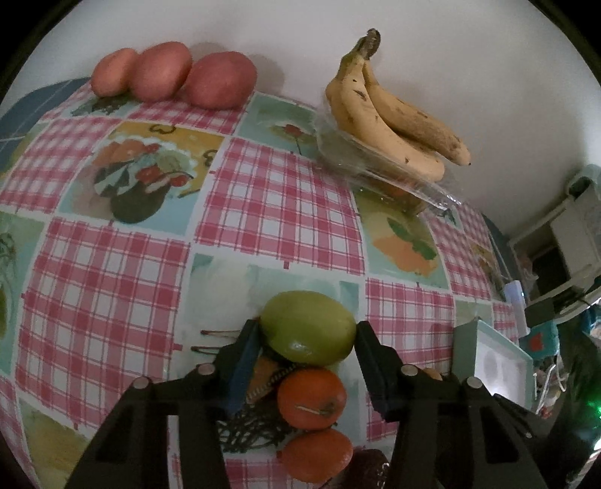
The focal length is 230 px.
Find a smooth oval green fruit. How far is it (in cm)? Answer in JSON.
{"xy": [307, 326], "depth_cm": 10.2}
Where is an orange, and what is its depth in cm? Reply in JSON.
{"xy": [311, 396], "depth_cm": 9.4}
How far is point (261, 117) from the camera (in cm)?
22.2
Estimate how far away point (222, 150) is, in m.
0.17
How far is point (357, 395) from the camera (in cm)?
13.4
